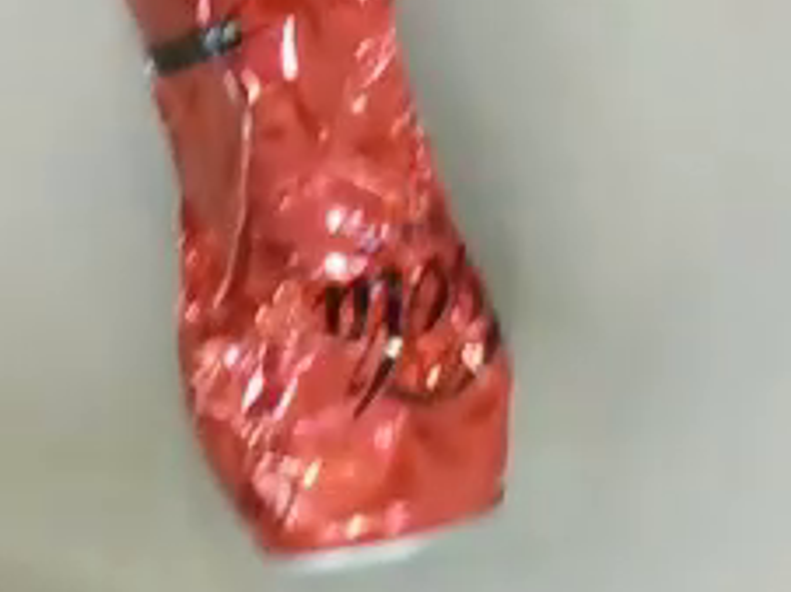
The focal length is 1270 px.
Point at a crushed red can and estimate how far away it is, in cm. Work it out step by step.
Location: (344, 366)
Edge pixels: (180, 236), (437, 167)
Apparent size = sqrt((437 - 180)**2 + (236 - 167)**2) = 266 px
Real size ~ 4.7 cm
Distance = focal length * real size / apparent size = 1270 * 4.7 / 266 = 22.4 cm
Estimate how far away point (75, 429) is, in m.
0.260
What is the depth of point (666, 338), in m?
0.269
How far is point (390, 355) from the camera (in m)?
0.221
